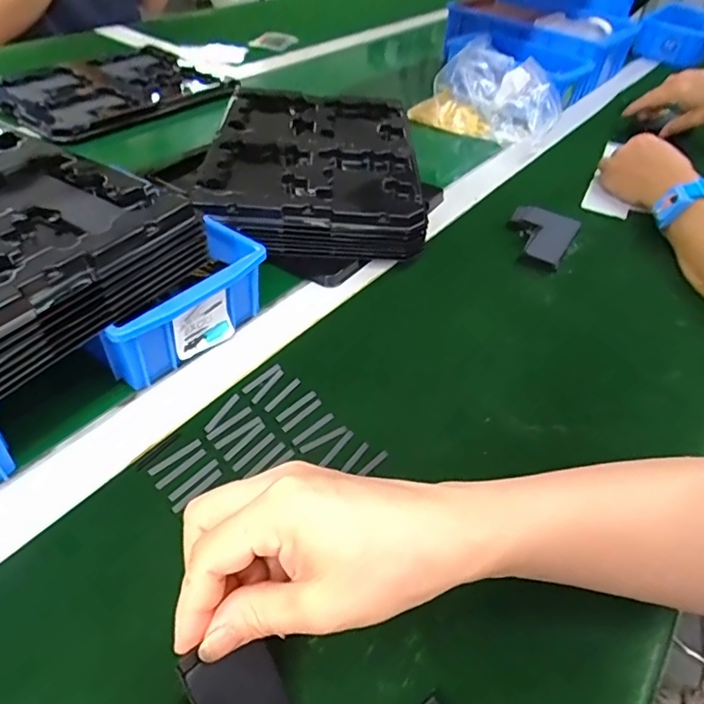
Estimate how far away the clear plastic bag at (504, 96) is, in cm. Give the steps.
Edges: (454, 55), (549, 130)
Real size: about 17.8 cm
Size in pixels = sqrt((549 - 454)^2 + (130 - 55)^2) = 121 px
Focal length: about 540 px
Distance = focal length * real size / size in pixels = 540 * 17.8 / 121 = 79.4 cm
